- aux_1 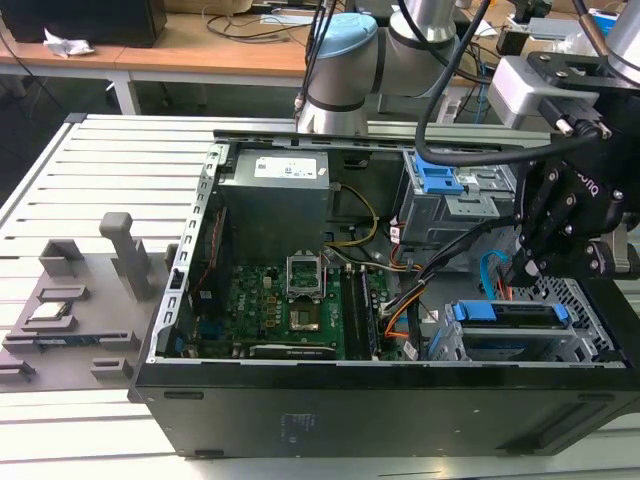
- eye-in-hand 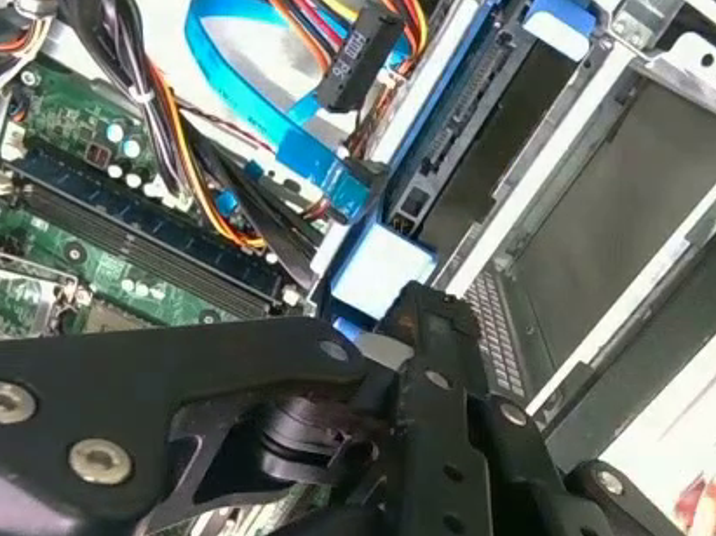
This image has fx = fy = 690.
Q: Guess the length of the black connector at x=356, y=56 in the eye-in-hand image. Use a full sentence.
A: The object referred to as the black connector at x=356, y=56 in the eye-in-hand image is roughly 1.0 inches long.
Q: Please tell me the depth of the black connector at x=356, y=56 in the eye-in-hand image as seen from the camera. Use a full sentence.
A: Looking through the camera, the black connector at x=356, y=56 in the eye-in-hand image is about 6.0 inches away.
